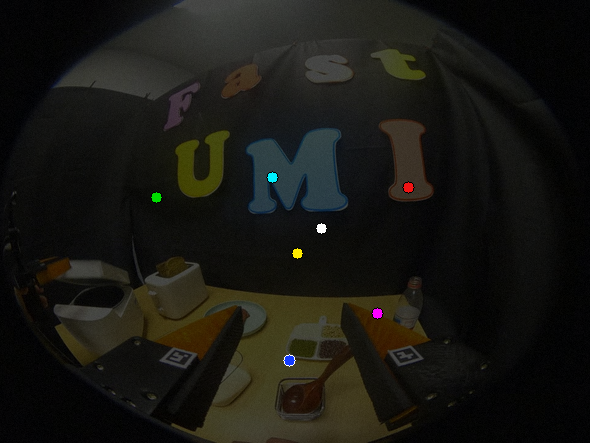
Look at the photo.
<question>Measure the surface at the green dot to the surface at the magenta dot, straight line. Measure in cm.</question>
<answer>As the crow flies, the surface at the green dot to the surface at the magenta dot is 109.3cm.</answer>
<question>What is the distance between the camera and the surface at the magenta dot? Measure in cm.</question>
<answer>The depth of the surface at the magenta dot is 50.3cm.</answer>
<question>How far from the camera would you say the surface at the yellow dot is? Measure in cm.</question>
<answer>The camera is separated from the surface at the yellow dot by 64.1cm.</answer>
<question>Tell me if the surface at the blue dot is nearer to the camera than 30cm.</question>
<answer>No</answer>
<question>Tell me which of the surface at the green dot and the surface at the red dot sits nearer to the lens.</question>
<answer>Of the surface at the green dot and the surface at the red dot, the lower depth value goes to the surface at the red dot.</answer>
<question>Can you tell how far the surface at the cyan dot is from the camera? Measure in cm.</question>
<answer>The z-distance from the camera to the surface at the cyan dot is 63.3cm.</answer>
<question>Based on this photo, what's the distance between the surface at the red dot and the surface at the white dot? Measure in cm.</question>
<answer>The distance of the surface at the red dot from the surface at the white dot is about 30.8cm.</answer>
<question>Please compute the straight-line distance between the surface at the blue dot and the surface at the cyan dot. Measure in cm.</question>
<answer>From the surface at the blue dot to the surface at the cyan dot it is 60.7cm.</answer>
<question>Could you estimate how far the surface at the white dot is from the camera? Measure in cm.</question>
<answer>Measured from the camera, the surface at the white dot is 60.7cm away.</answer>
